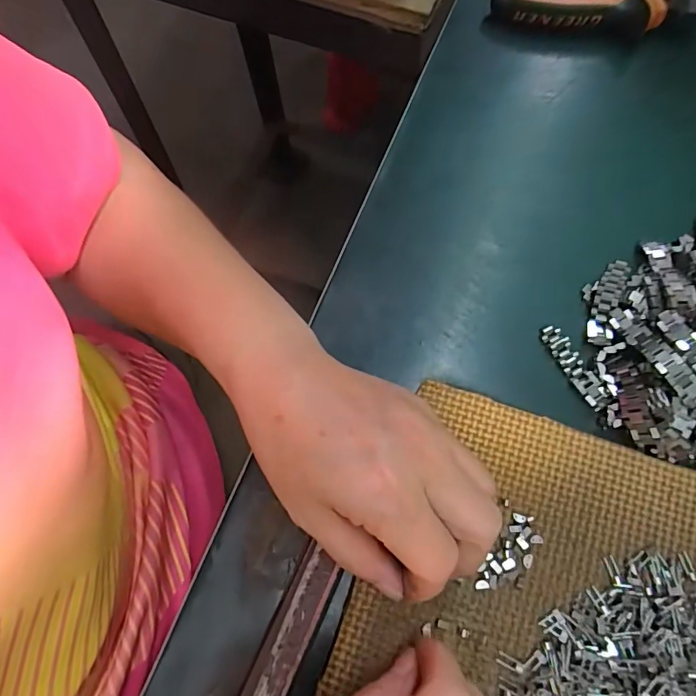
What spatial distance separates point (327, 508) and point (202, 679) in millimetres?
117

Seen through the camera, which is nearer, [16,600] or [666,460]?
[16,600]

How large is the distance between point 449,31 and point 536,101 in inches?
3.49

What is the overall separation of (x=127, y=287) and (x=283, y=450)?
15.2cm

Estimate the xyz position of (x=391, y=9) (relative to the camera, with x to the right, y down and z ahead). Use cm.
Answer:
(3.5, -27.1, 35.6)

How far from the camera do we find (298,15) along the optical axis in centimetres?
38.9

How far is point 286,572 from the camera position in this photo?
0.241 m

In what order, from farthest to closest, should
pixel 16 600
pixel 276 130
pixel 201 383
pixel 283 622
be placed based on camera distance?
pixel 276 130 → pixel 201 383 → pixel 283 622 → pixel 16 600

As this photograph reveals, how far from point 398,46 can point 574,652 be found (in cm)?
43.0

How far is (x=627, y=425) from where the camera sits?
244mm

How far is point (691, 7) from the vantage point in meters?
0.309

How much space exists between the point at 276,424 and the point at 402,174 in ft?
0.637

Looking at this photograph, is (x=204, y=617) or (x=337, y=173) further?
(x=337, y=173)

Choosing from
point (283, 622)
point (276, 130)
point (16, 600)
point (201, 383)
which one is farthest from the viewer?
point (276, 130)

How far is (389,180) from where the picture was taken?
0.304 meters

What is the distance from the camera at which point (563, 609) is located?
227mm

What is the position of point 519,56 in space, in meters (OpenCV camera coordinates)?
(0.126, -0.214, 0.326)

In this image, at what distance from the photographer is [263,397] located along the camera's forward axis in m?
0.203

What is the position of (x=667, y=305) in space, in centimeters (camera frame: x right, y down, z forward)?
(17.5, -2.4, 25.0)

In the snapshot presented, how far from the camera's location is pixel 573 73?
1.053ft

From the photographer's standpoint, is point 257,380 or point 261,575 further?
point 261,575

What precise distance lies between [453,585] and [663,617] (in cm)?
9.7

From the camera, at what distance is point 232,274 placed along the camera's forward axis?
266mm
